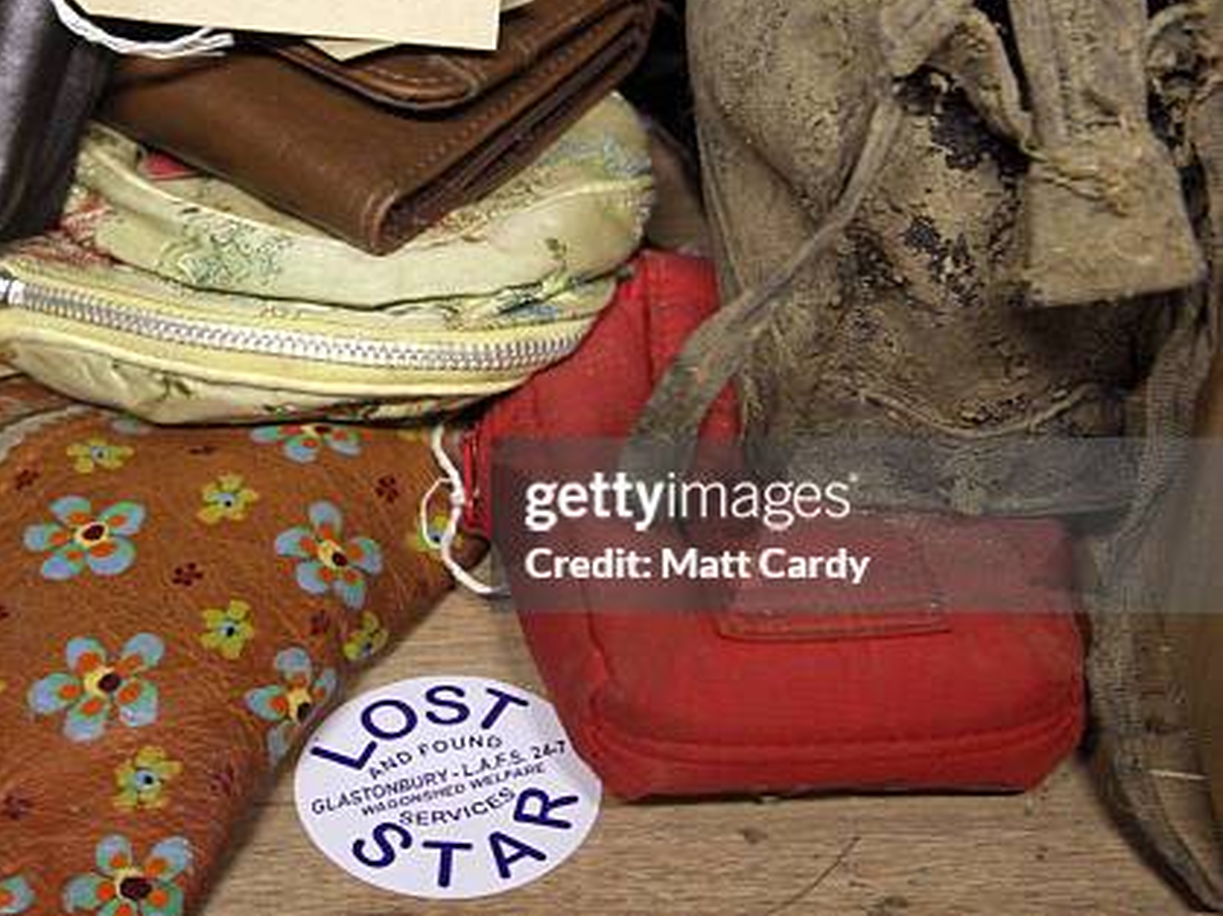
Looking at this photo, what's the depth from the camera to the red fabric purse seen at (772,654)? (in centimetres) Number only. 63.5
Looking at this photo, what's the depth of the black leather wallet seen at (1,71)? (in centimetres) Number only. 69.2
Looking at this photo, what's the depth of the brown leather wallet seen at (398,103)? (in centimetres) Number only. 68.2
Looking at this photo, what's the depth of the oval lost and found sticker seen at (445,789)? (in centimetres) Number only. 65.2
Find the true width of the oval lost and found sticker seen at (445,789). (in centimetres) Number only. 7.1
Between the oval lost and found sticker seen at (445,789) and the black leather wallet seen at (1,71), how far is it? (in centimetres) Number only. 20.6
